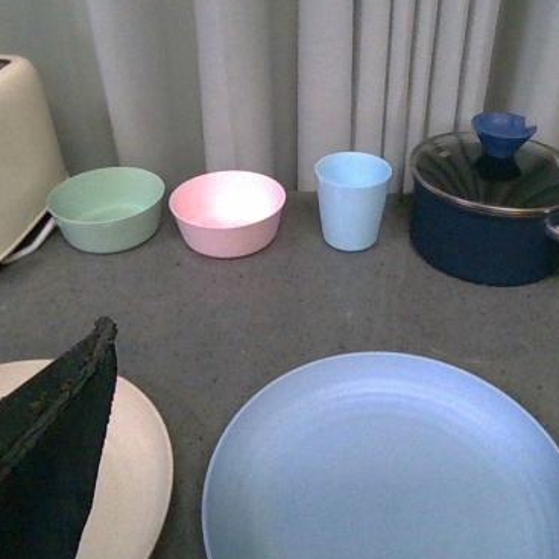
The side offset from the fingertips to the cream plate at [132, 494] works out to 118 mm to the left.
Distance from the claw tips to the light blue plate at [371, 459] is estimated at 330 mm.
Projected onto the approach axis, the distance from the fingertips to the cream plate at [132, 494] comes to 153 mm.
The up/down offset of the cream plate at [132, 494] from the tool axis, in the tool frame, is 260 mm down.
